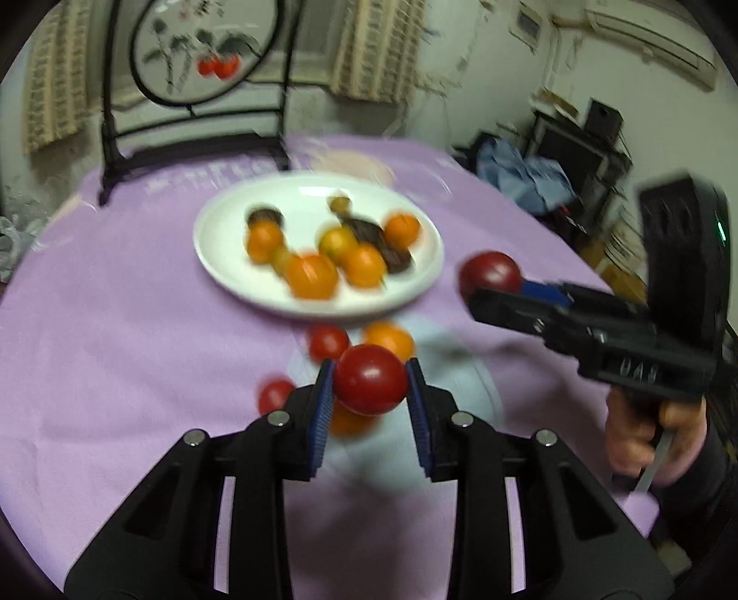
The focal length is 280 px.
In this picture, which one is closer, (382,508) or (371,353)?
(371,353)

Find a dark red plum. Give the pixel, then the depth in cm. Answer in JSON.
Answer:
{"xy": [491, 273], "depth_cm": 13.5}

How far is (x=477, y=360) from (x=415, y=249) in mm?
141

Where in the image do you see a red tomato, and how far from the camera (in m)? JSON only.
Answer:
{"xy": [370, 380], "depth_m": 0.101}

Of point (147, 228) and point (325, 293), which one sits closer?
point (325, 293)

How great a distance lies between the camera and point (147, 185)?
1.129ft

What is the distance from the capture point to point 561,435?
17.6cm

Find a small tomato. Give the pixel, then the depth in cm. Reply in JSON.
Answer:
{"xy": [329, 342], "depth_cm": 18.7}

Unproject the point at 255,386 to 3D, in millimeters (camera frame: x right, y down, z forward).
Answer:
(-77, 64, 175)

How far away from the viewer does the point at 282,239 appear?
24.5 cm

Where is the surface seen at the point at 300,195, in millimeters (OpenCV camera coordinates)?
(-92, -130, 355)

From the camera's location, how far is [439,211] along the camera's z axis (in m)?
0.416

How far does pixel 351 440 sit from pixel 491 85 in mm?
1635

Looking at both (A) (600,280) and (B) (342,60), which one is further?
(B) (342,60)

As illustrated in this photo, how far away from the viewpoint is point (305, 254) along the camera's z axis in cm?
21.7

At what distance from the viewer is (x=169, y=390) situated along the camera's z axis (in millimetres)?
152

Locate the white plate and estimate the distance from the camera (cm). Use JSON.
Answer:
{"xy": [302, 223], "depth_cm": 32.1}

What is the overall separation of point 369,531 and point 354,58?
1.093 m

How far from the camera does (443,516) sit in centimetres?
12.8

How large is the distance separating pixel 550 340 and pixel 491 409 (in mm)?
109

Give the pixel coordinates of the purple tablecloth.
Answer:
(116,333)

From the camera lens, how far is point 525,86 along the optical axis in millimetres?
1093
